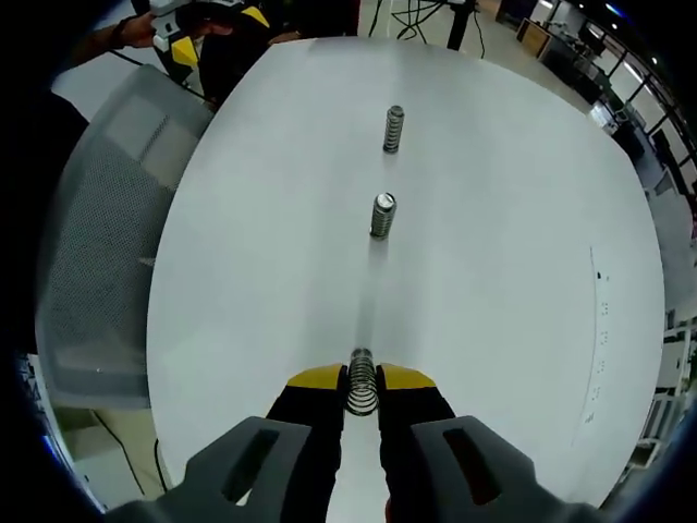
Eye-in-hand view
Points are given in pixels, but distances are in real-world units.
point-to-point distance the spot at pixel <254, 345>–the spot at pixel <359, 207>: 15.6 cm
distance from camera to the spot at pixel <359, 207>: 20.6 cm
true distance the spot at pixel <230, 222> to the spot at pixel <329, 224>: 10.3 cm
the spot at pixel <230, 222> depth (from camera): 20.4 cm
range to the spot at pixel <210, 286>: 18.9 cm
the spot at pixel <175, 194> depth (from camera): 21.6 cm
3D distance between the spot at pixel <243, 343> and the spot at pixel <175, 194>: 21.0 cm
